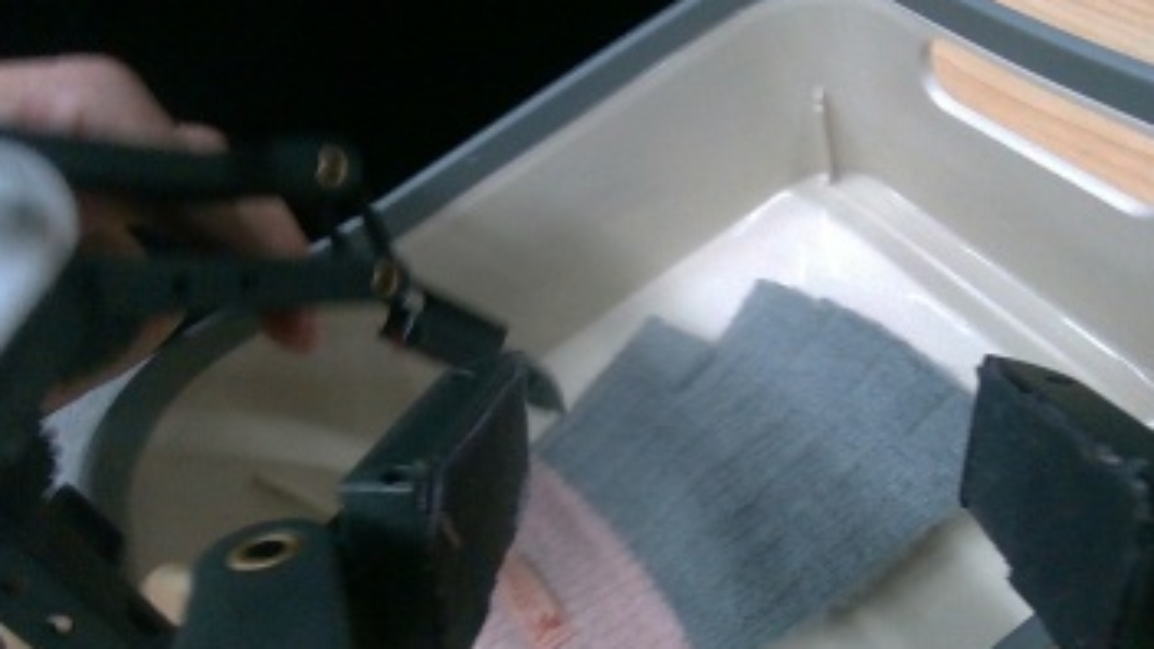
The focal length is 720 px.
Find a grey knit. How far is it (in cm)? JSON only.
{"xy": [758, 450], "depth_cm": 19.8}
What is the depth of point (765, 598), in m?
0.176
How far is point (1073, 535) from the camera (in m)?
0.078
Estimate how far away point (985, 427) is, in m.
0.098
